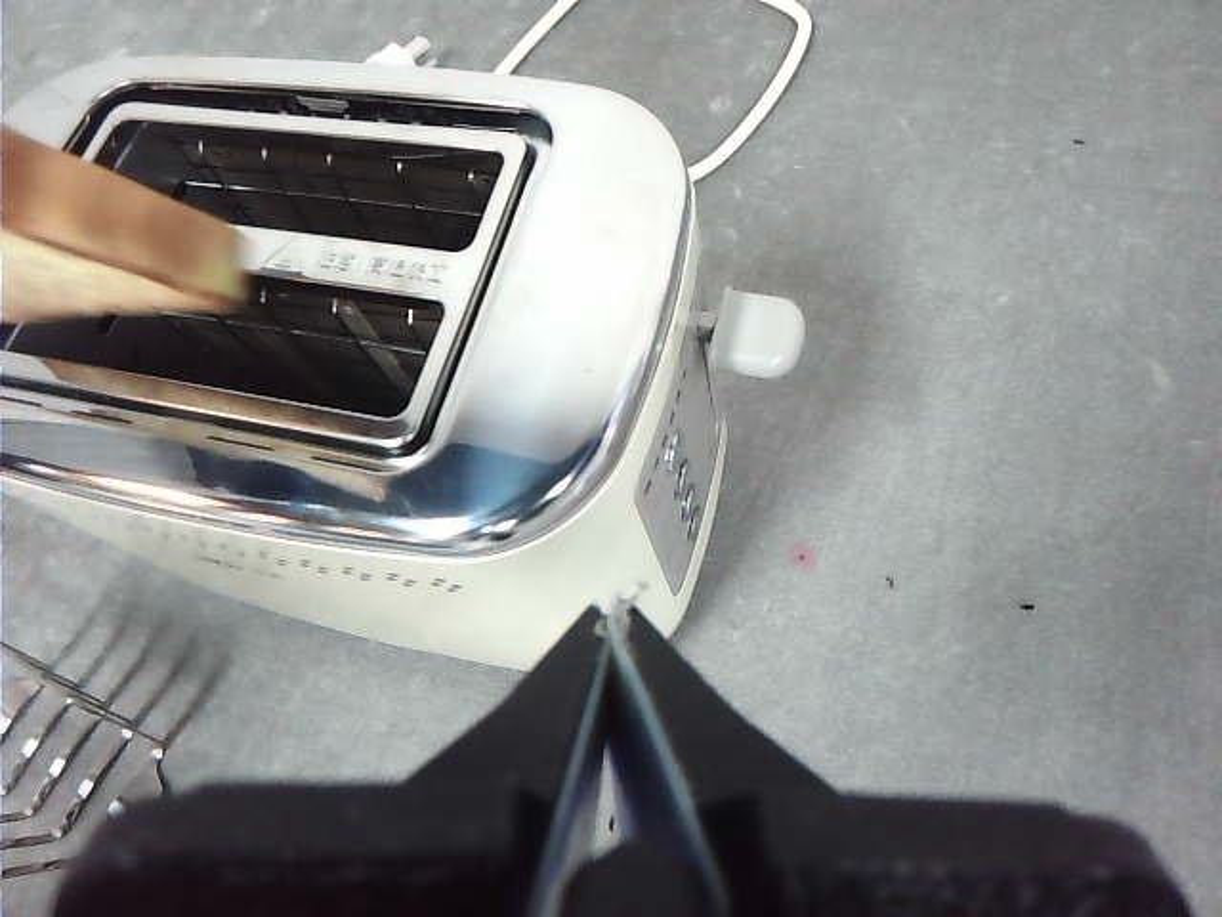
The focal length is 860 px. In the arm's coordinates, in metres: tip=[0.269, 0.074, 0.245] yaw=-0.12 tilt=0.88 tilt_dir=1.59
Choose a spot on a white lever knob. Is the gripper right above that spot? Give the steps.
White lever knob: at (760, 329)
Spot straight below the gripper: (718, 804)
Offset right in the picture ≈ 0.026 m
Offset up in the picture ≈ 0.123 m
Picture right, in the arm's axes = (cos(yaw), sin(yaw)) = (cos(-0.12), sin(-0.12)) = (0.993, -0.120)
Picture up, in the arm's axes = (-sin(yaw), cos(yaw)) = (0.120, 0.993)
Move = offset right × picture right + offset up × picture up = 0.026 × (0.993, -0.120) + 0.123 × (0.120, 0.993) = (0.041, 0.119) m
Goal = tip + move = (0.269, 0.074) + (0.041, 0.119) = (0.310, 0.193) m
Distance to move = √(0.041² + 0.119²) = 0.126 m
Lined up (within 0.02 m)? 0.126 ≥ 0.02, so no
